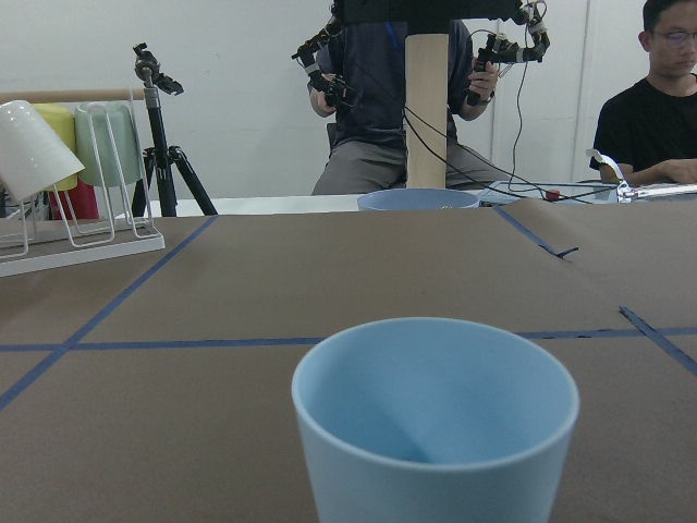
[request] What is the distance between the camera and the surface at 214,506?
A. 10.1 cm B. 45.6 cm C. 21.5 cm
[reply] C
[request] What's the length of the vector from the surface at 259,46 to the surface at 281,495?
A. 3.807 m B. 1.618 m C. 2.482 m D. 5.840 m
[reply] C
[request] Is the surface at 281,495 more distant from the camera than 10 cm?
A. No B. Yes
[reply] B
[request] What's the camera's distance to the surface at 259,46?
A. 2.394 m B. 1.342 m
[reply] A
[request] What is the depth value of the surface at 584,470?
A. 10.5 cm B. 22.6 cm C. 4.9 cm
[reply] B
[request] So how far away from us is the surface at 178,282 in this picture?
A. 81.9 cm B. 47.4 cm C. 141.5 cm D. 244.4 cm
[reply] B
